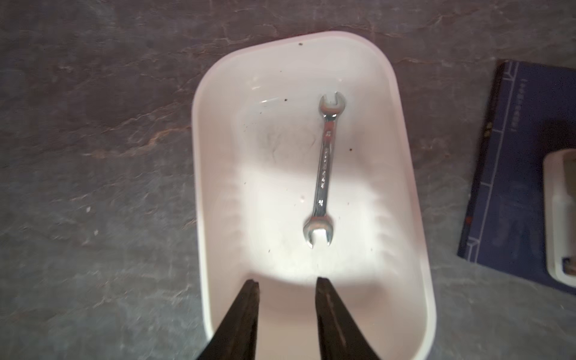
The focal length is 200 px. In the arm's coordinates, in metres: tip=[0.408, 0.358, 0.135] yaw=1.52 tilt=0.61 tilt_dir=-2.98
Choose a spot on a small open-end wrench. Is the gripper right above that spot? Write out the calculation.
Small open-end wrench: at (319, 223)
Going straight down, the gripper lands at: (302, 245)
Offset right in the picture ≈ 0.018 m
Offset up in the picture ≈ 0.022 m
Picture right, in the arm's axes = (cos(yaw), sin(yaw)) = (cos(1.52), sin(1.52)) = (0.051, 0.999)
Picture up, in the arm's axes = (-sin(yaw), cos(yaw)) = (-0.999, 0.051)
Move = offset right · picture right + offset up · picture up = 0.018 · (0.051, 0.999) + 0.022 · (-0.999, 0.051) = (-0.021, 0.019) m
Goal = tip + move = (0.408, 0.358) + (-0.021, 0.019) = (0.387, 0.377) m
Distance to move = √((-0.021)² + 0.019²) = 0.028 m
Lined up (within 0.02 m)? 0.028 ≥ 0.02, so no
